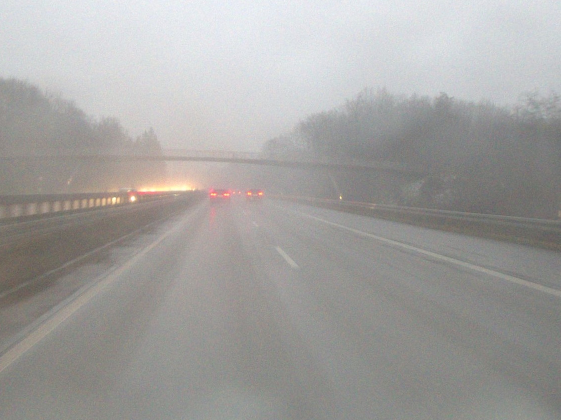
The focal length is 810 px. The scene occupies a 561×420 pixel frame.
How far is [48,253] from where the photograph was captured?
15.9m

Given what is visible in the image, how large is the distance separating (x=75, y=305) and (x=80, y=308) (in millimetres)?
189

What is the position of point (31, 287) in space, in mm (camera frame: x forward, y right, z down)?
(11835, -3704, 1106)

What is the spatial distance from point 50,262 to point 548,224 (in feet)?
49.8

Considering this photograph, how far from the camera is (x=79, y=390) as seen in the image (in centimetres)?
617

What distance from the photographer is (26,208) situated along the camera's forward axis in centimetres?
1689

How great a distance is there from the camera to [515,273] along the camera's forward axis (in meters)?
15.3

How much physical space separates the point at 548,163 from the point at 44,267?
16.0 m

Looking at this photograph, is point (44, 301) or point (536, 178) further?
point (536, 178)

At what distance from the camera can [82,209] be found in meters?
23.6

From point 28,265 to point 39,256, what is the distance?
2.00 m

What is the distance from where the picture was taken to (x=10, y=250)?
15501mm

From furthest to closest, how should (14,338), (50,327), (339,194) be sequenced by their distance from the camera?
(339,194) > (50,327) > (14,338)

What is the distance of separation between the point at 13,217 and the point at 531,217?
49.2 ft

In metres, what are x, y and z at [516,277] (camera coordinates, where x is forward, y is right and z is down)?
(14.95, 4.31, 1.18)

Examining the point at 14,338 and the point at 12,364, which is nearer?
the point at 12,364

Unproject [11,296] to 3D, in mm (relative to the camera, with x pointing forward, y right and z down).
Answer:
(10943, -3702, 1131)

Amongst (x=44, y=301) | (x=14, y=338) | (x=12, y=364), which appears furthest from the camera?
(x=44, y=301)

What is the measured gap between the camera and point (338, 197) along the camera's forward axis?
2657 inches

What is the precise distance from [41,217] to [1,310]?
8.73m

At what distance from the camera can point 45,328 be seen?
881 cm

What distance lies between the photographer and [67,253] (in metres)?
16.1

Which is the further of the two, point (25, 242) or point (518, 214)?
point (518, 214)
